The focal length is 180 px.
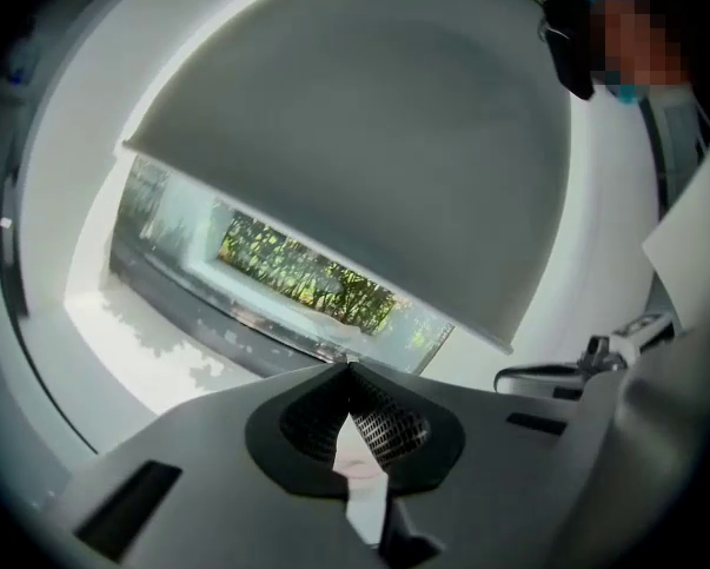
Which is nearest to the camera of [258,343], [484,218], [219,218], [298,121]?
[298,121]

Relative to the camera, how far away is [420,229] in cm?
21.0

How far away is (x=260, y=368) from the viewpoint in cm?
33.9

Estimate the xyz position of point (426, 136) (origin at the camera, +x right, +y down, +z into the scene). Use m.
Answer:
(0.097, -0.196, 0.185)

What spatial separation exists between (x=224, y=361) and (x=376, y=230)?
0.400 m

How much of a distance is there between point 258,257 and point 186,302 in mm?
423

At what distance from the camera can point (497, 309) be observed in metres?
0.250

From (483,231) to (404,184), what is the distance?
0.137m

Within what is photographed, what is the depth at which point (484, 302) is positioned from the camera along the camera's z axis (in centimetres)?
24.4

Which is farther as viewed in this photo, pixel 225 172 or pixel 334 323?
pixel 334 323

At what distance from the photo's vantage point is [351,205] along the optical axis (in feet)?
0.640

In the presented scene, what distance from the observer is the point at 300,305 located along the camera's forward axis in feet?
2.439

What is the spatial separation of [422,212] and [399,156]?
0.252ft

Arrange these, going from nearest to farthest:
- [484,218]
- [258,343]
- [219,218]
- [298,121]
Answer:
[298,121] < [484,218] < [258,343] < [219,218]

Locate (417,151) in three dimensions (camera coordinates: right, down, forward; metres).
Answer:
(0.081, -0.170, 0.189)

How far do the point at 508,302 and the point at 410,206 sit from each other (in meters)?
0.236

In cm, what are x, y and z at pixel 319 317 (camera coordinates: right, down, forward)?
(-14.3, 13.4, 70.7)

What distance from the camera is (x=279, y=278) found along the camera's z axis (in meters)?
0.739

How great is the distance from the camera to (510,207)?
0.221 metres

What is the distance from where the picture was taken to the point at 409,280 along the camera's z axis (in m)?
0.220

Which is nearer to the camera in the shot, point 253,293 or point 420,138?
point 420,138

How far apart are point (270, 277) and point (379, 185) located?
679mm

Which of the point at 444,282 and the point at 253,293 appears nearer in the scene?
the point at 444,282
